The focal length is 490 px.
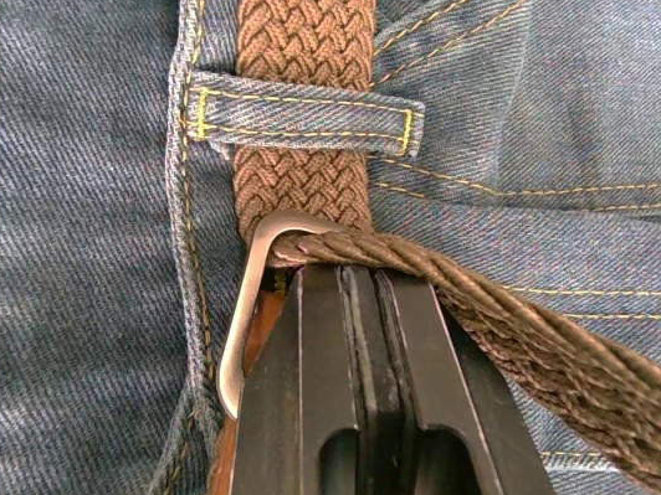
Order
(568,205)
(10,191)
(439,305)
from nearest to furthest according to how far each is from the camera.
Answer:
(439,305) < (10,191) < (568,205)

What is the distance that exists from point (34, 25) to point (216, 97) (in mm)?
42

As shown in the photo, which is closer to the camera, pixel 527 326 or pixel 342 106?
pixel 527 326

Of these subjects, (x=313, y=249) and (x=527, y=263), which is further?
(x=527, y=263)

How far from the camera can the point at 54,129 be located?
0.094 m

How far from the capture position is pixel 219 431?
3.43 inches

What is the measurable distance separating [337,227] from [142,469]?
0.190 feet

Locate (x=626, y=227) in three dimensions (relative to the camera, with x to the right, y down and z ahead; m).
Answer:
(0.076, -0.005, 0.124)

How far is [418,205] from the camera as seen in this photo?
0.357 ft

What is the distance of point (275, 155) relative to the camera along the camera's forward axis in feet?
0.317

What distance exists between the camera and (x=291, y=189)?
0.097m

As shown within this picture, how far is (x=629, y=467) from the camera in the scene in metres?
0.071

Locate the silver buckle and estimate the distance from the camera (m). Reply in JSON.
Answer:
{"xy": [240, 319], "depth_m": 0.084}

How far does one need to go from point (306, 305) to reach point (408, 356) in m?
0.016

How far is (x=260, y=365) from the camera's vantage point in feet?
0.213

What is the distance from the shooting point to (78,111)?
0.313ft

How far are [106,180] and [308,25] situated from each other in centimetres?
5.1

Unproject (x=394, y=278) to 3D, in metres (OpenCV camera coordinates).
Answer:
(0.010, 0.005, 0.076)
